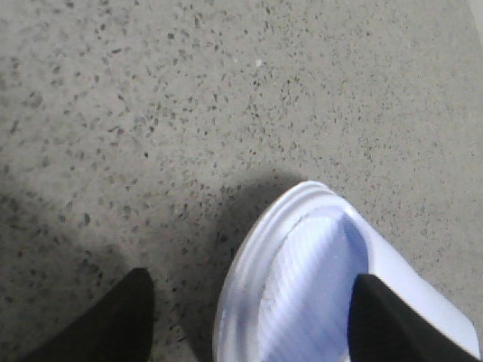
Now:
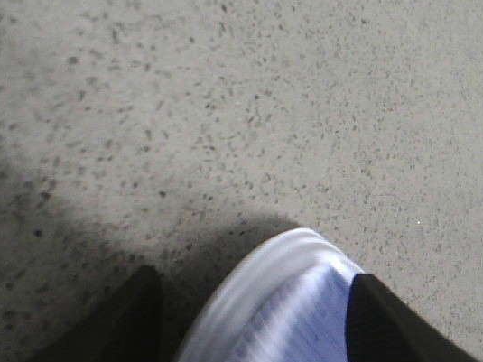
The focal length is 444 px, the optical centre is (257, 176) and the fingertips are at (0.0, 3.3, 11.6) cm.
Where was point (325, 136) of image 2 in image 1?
[337, 121]
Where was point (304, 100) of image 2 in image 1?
[322, 90]
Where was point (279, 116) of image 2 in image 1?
[303, 99]
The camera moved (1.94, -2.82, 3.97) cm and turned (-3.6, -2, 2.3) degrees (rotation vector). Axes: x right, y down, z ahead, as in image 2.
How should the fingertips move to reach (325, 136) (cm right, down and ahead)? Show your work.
Same point in image 1: (337, 121)
Lens distortion: small
With the camera's turn undone = (337, 121) rotated by (3.6, 2, -2.3) degrees = (351, 88)
Shift in y = 88 − 136 = -48 px
Pixels from centre = 88 − 176 = -88 px
Depth = (focal length × move down − pixels from centre × move ahead) / shift = (444 × (-2.82) − (-88) × 3.97) / (-48) = (-1252.08 − (-349.36)) / (-48) = -902.72 / (-48) = 18.8 cm
Right of the camera = (x − centre x) × depth / focal length = (325 − 257) × 18.8 / 444 = 2.9 cm
Down from the camera = (y − centre y) × depth / focal length = (136 − 176) × 18.8 / 444 = -1.7 cm
Offset = (right, down, depth) − fingertips = (2.9, -1.7, 18.8) − (0.0, 3.3, 11.6) = (2.9, -5.0, 7.2) cm
Would closing now pinch that exact spot? no
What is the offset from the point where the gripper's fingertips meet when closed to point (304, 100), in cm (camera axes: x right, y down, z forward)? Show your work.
Same point in image 1: (322, 90)
Lens distortion: small
With the camera's turn undone = (322, 90) rotated by (3.6, 2, -2.3) degrees = (335, 57)
Shift in y = 57 − 100 = -43 px
Pixels from centre = 57 − 176 = -119 px
Depth = (focal length × move down − pixels from centre × move ahead) / shift = (444 × (-2.82) − (-119) × 3.97) / (-43) = (-1252.08 − (-472.43)) / (-43) = -779.65 / (-43) = 18.1 cm
Right of the camera = (x − centre x) × depth / focal length = (304 − 257) × 18.1 / 444 = 1.9 cm
Down from the camera = (y − centre y) × depth / focal length = (100 − 176) × 18.1 / 444 = -3.1 cm
Offset = (right, down, depth) − fingertips = (1.9, -3.1, 18.1) − (0.0, 3.3, 11.6) = (1.9, -6.4, 6.5) cm
Would closing now pinch that exact spot? no
